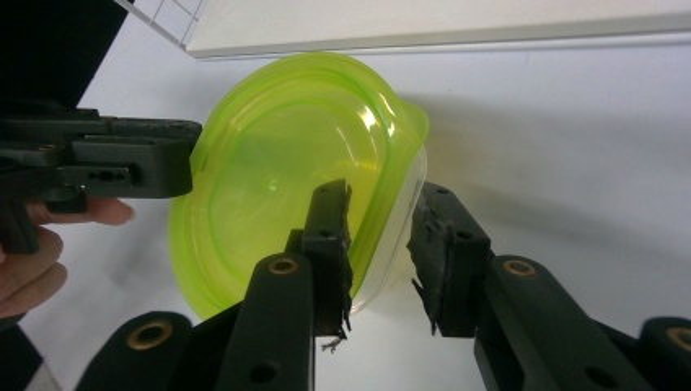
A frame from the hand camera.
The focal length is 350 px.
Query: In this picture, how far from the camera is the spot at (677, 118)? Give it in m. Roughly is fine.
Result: 0.12 m
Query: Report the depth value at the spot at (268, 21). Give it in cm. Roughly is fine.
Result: 25 cm
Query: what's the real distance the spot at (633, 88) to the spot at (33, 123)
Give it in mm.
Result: 244 mm
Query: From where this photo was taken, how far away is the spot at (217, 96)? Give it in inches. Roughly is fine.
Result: 11 in
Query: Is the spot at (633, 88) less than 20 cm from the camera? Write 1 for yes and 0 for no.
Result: 1
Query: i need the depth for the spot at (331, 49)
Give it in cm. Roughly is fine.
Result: 22 cm
